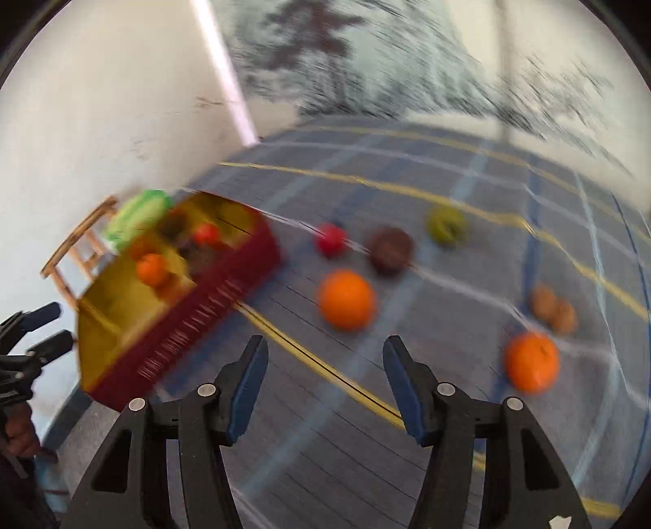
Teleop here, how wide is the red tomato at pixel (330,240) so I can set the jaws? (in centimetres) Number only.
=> 2.8
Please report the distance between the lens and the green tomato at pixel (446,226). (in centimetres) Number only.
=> 19.3
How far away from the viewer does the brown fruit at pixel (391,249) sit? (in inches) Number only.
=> 7.5
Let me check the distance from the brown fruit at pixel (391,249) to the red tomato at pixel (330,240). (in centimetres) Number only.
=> 5.4
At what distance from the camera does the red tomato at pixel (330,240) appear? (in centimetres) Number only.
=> 21.6
